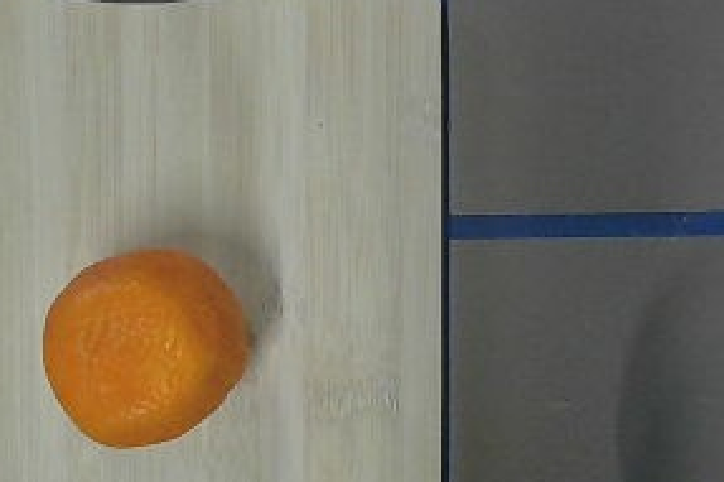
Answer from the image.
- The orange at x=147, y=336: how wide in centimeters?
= 7
